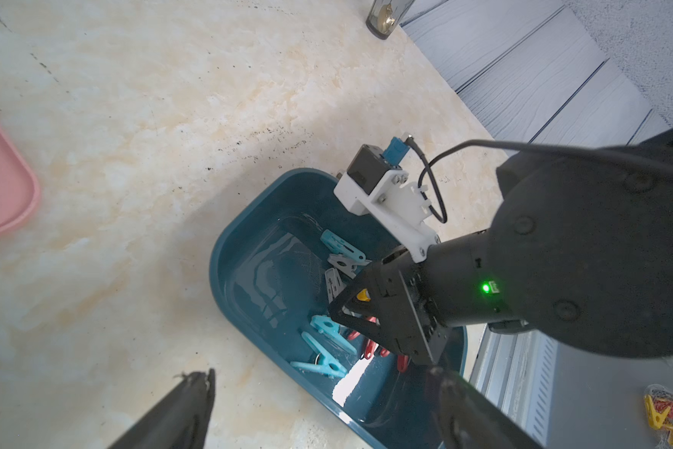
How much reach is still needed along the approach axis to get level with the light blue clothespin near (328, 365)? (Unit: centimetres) Looks like 9.8 cm.
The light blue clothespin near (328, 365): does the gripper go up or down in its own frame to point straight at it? The gripper should go down.
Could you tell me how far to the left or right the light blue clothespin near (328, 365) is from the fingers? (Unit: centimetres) Something like 1.3 cm right.
